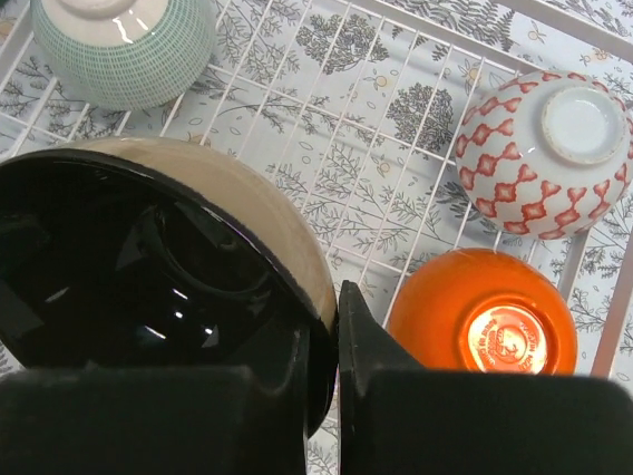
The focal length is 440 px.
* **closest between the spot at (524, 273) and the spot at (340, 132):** spot at (524, 273)
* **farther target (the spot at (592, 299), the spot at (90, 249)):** spot at (592, 299)
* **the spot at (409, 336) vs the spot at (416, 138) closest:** spot at (409, 336)
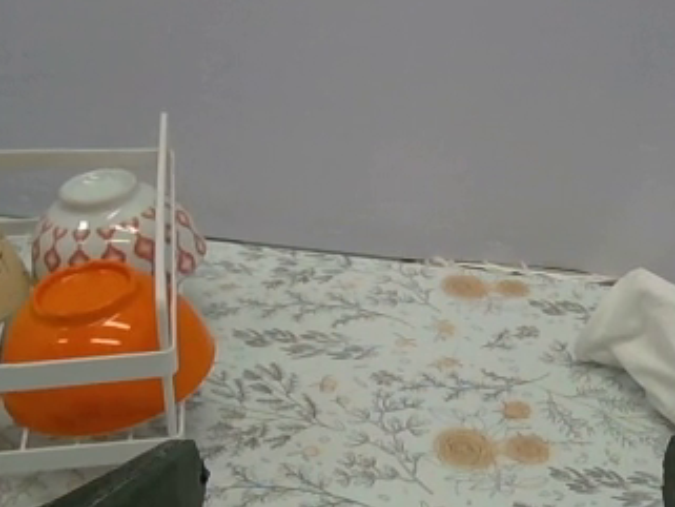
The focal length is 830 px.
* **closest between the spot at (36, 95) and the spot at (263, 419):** spot at (263, 419)
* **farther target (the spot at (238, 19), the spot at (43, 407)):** spot at (238, 19)
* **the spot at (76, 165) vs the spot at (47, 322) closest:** spot at (47, 322)
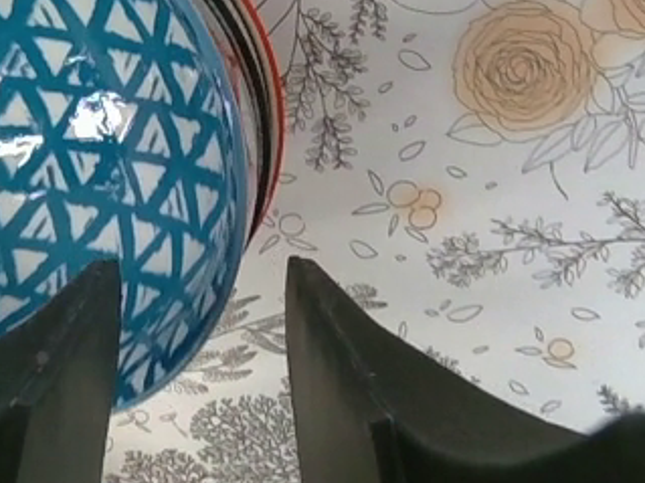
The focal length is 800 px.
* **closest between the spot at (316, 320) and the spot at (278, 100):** spot at (316, 320)
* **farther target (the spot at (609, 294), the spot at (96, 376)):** spot at (609, 294)
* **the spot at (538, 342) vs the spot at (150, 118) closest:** spot at (150, 118)
